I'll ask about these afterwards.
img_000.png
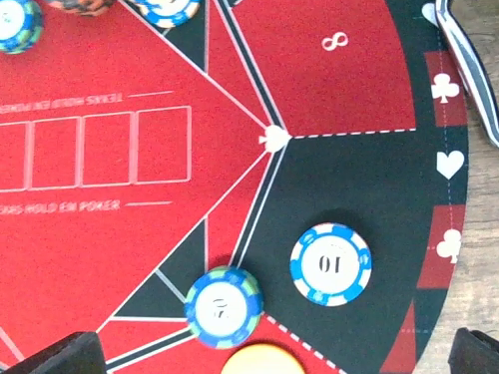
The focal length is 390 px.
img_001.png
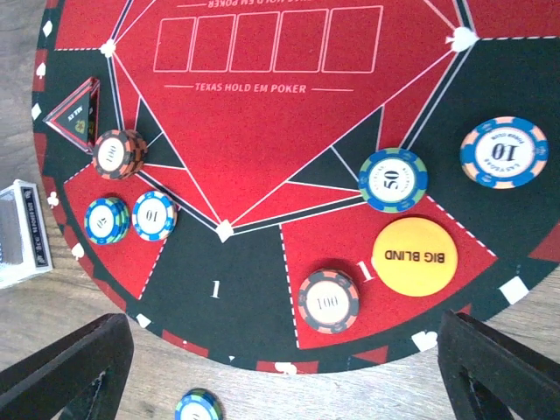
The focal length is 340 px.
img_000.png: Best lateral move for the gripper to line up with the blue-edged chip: right.
